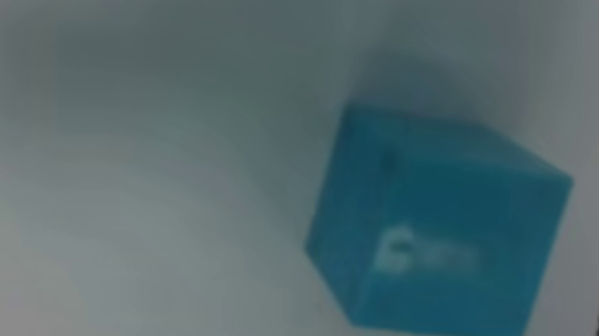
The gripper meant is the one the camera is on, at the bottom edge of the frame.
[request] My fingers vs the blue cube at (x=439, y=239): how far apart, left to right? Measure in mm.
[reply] It's 45 mm to the right.
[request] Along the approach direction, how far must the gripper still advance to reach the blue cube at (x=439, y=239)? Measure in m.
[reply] 0.067 m in the pointing direction.
